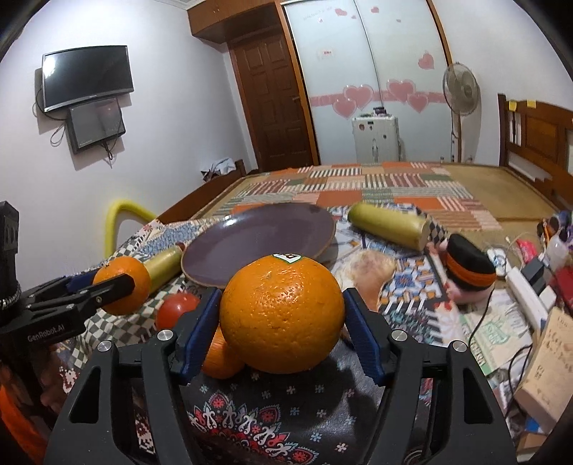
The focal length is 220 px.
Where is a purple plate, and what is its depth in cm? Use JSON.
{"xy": [251, 234], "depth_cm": 30.7}
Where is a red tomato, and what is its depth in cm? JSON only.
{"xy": [178, 304], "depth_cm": 15.3}
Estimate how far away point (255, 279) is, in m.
0.100
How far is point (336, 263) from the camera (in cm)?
22.9
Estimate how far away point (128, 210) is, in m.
1.215
